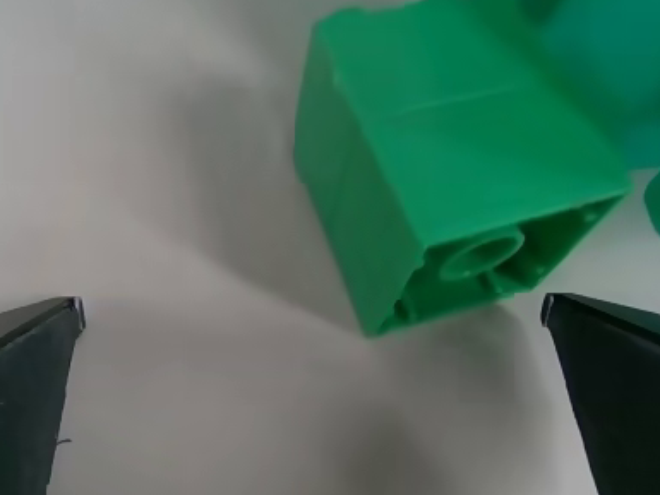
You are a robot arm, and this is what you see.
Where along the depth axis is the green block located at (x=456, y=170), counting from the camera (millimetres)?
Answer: 86
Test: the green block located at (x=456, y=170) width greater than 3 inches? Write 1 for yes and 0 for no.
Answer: 0
